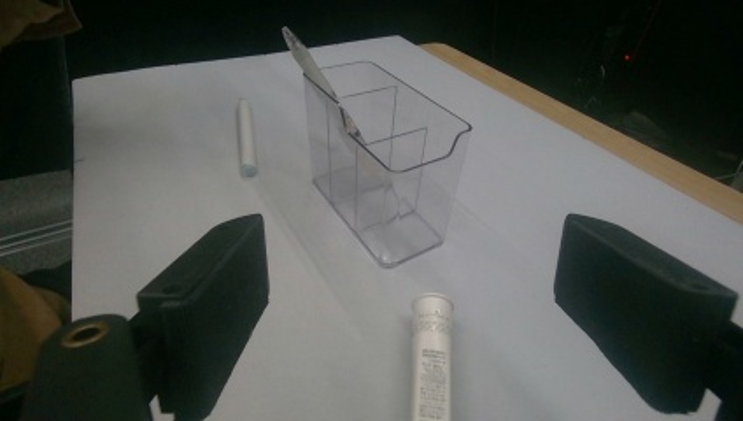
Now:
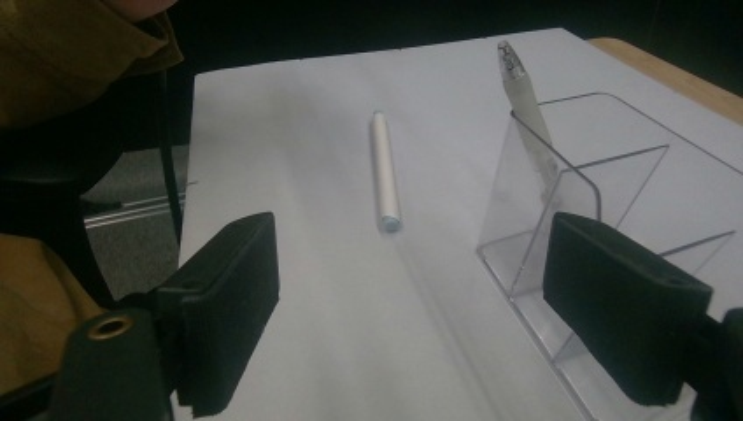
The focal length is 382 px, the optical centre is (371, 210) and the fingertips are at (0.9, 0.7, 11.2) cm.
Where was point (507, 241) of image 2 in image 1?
[334, 174]
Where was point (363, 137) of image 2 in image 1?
[231, 117]
